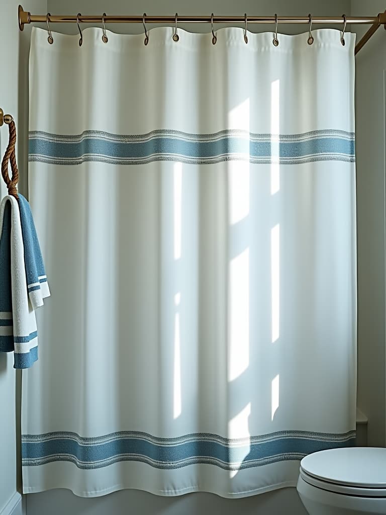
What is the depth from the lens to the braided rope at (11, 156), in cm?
172.7
